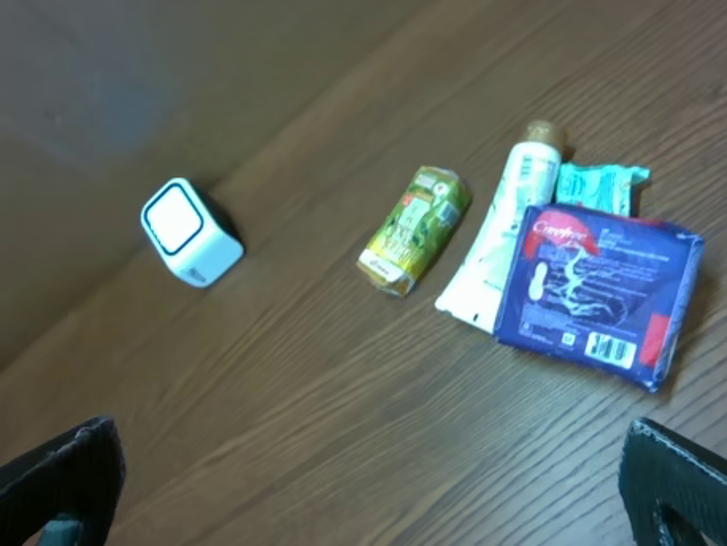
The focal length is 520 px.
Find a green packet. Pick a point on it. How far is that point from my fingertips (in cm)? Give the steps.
Where the fingertips would meet: pixel (367, 447), depth ~ 9.5 cm
Green packet: pixel (592, 188), depth ~ 46.6 cm
Ahead = object depth - fingertip depth = 46.6 - 9.5 = 37.1 cm
Right of the fingertips ~ 20.4 cm
Down from the fingertips ~ -9.8 cm
Straight-line distance = sqrt(ahead**2 + right**2 + down**2) = sqrt(37.1**2 + 20.4**2 + (-9.8)**2) = 43.5 cm
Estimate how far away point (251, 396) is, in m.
0.61
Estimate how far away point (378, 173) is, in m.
0.64
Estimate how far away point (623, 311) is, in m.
0.38
